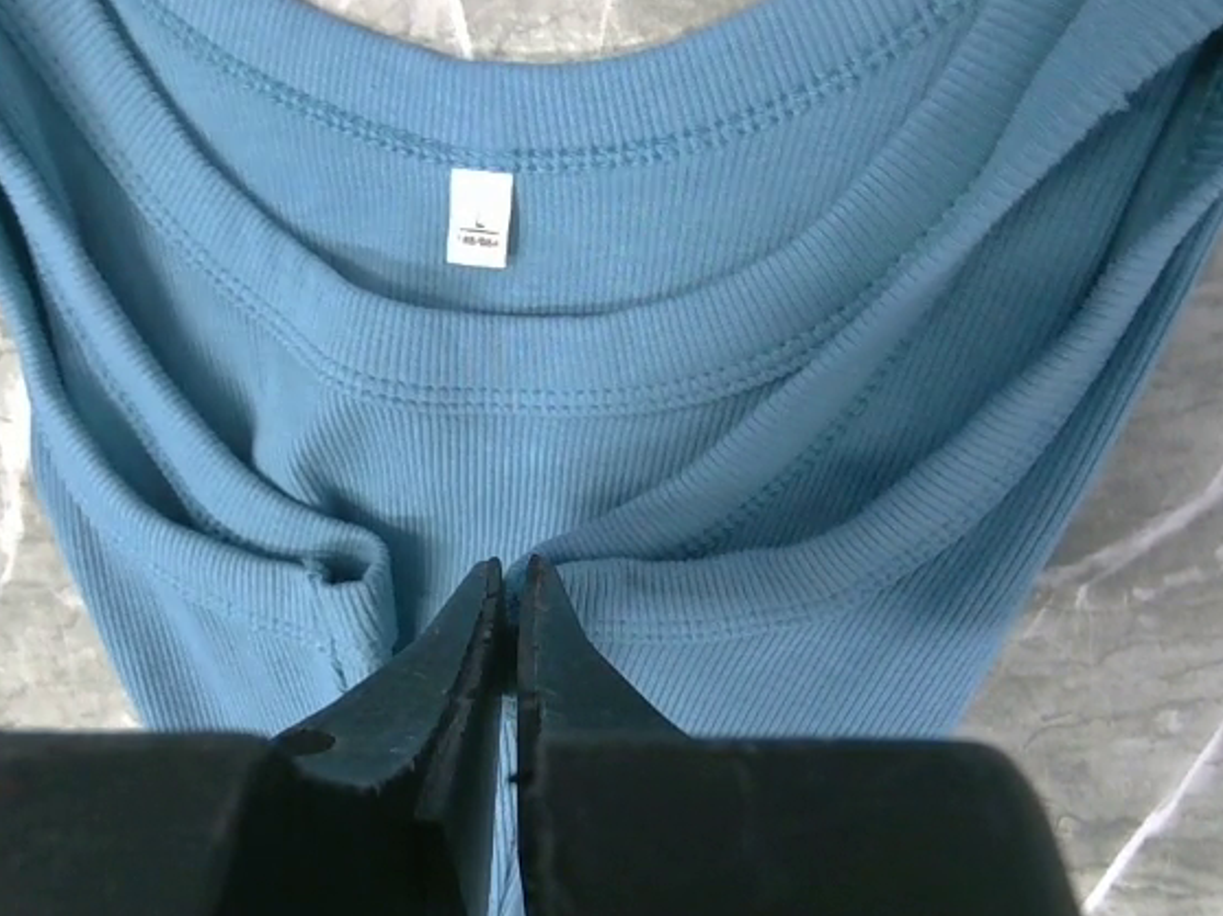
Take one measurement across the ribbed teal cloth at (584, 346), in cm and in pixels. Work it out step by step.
Actual span ≈ 20.8 cm
Edge pixels: (18, 346), (1162, 346)
Span in pixels = 1162 − 18 = 1144 px
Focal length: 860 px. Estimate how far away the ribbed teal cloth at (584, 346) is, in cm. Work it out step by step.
Depth = focal length × actual span ÷ span in pixels = 860 × 20.8 ÷ 1144 = 15.6 cm
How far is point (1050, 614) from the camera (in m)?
0.155
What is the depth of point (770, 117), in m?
0.136
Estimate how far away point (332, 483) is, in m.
0.173
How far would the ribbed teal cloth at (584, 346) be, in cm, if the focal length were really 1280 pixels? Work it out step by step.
Depth = focal length × actual span ÷ span in pixels = 1280 × 20.8 ÷ 1144 = 23.3 cm
